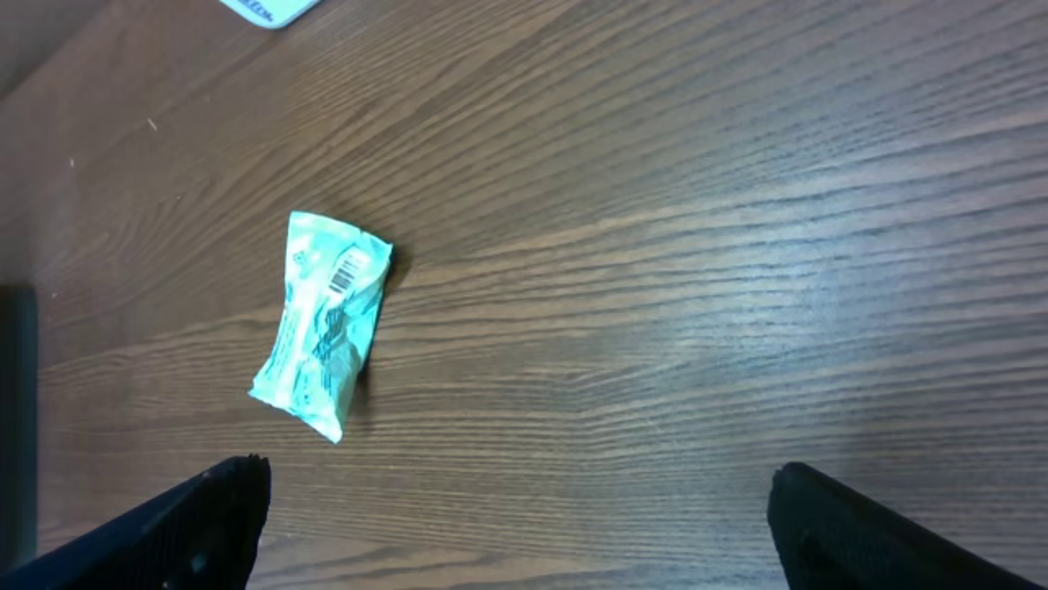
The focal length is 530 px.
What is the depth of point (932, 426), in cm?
19.4
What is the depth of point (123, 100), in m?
0.537
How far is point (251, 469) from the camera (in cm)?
9.1
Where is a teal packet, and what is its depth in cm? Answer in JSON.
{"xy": [336, 259], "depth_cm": 31.7}
